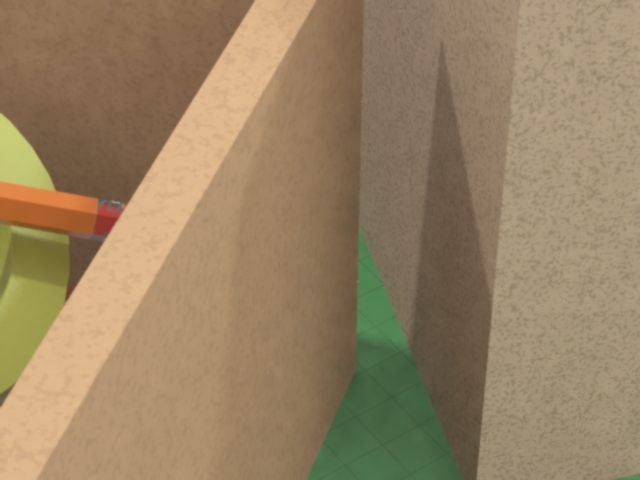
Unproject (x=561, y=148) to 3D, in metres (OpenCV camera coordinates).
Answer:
(0.060, -0.023, 0.469)

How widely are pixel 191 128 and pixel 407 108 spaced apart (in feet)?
0.476

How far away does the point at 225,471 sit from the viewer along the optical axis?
475 mm

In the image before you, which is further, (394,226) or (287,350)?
(394,226)

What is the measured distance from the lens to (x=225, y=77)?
0.435 meters

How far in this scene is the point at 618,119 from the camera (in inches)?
18.40

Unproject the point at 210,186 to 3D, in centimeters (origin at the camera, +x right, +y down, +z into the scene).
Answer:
(-2.4, -1.2, 40.9)

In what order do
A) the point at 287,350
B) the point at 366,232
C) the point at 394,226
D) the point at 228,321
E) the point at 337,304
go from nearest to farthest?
the point at 228,321 < the point at 287,350 < the point at 337,304 < the point at 394,226 < the point at 366,232

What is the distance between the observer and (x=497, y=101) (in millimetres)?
465

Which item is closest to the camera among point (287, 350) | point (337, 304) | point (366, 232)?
point (287, 350)

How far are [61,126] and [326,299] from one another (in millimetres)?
93

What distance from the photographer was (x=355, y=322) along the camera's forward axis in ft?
1.915

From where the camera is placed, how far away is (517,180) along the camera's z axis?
47.3 centimetres

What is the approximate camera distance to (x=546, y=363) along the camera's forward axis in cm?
52.3

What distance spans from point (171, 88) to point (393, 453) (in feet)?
0.438

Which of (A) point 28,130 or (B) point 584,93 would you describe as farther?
(A) point 28,130

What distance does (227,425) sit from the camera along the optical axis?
18.38 inches

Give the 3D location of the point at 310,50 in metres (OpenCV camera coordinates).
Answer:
(-0.002, -0.046, 0.462)

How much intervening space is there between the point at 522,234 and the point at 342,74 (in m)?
0.064

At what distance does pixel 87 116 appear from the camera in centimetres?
54.5

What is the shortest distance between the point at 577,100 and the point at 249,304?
0.094 m

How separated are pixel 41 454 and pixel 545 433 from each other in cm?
22.6

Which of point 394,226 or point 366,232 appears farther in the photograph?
point 366,232
